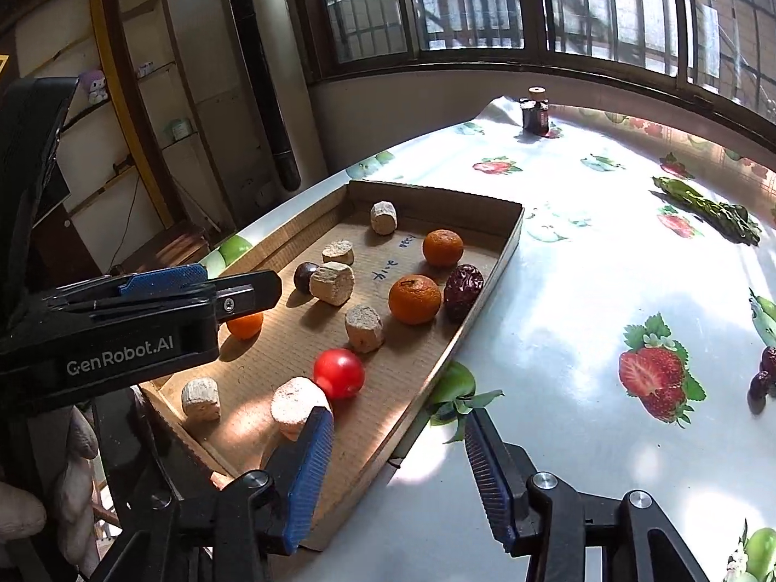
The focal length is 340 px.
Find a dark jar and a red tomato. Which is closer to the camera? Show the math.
Dark jar: pixel (535, 113), depth ≈ 52.3 cm
Red tomato: pixel (339, 373), depth ≈ 18.4 cm
Depths: 18.4 < 52.3
Closer to the camera: red tomato
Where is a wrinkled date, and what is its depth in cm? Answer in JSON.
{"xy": [464, 284], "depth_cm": 22.5}
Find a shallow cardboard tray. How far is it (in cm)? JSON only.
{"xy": [503, 255], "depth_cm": 22.8}
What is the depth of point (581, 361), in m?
0.196
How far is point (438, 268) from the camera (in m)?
0.274
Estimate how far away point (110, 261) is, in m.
1.419
